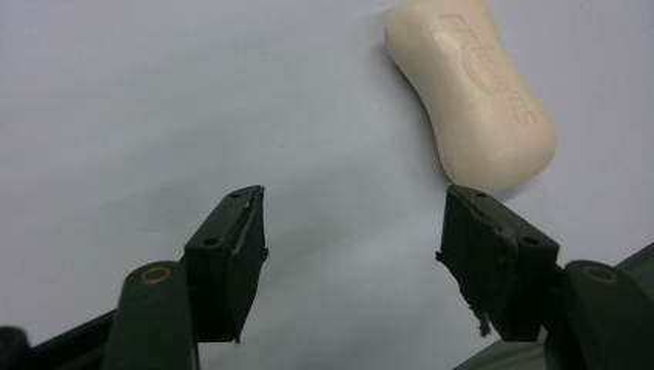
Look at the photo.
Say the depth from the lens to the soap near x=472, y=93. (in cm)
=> ~13.2 centimeters
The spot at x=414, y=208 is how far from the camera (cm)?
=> ~14.7 centimeters
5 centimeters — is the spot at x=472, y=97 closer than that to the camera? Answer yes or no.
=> No
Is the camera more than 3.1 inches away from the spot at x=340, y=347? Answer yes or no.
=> Yes
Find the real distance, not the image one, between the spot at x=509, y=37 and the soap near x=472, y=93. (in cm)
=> ~9.0 centimeters
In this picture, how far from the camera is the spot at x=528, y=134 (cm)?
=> ~12.9 centimeters
